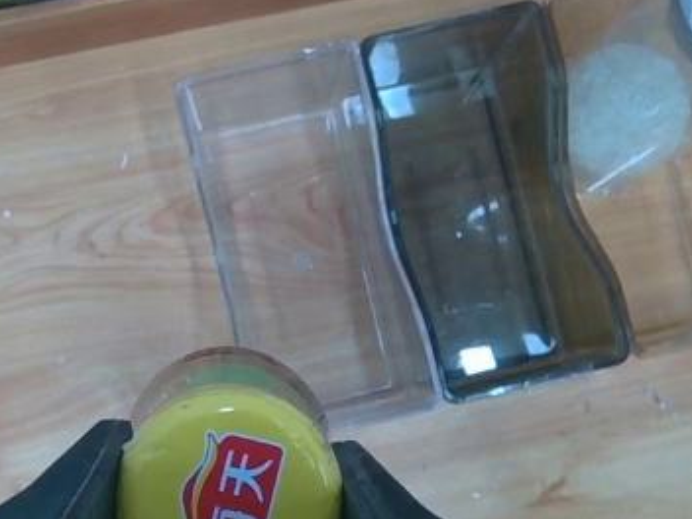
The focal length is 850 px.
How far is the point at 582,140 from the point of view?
397mm

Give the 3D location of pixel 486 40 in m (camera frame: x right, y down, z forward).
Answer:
(0.062, -0.100, 0.413)

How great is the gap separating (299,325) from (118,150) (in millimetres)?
126

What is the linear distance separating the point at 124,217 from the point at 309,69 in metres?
0.115

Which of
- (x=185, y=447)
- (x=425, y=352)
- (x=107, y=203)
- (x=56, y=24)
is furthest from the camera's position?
(x=107, y=203)

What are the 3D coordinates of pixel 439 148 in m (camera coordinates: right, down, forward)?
(0.044, -0.054, 0.441)

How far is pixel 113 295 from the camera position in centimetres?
41.1

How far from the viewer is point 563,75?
0.387m

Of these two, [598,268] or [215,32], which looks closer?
[598,268]

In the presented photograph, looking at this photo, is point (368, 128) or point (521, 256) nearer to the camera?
point (368, 128)

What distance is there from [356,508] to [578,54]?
12.39 inches

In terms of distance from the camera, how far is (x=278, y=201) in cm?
42.8

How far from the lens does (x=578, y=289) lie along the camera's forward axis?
40.0 centimetres

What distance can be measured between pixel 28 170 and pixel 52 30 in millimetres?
69

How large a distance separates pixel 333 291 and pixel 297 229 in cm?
3.6

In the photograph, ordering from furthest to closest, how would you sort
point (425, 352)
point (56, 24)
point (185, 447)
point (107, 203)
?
point (107, 203), point (56, 24), point (425, 352), point (185, 447)

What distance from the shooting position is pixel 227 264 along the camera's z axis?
42.0cm

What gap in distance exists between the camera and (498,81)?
44.6 centimetres

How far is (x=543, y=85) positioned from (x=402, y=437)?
17.4 cm

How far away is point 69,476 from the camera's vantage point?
0.357ft

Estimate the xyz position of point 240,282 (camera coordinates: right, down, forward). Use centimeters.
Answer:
(-5.3, 1.2, 42.0)

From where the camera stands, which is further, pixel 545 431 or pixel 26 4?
pixel 545 431

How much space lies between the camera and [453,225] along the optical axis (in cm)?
43.6
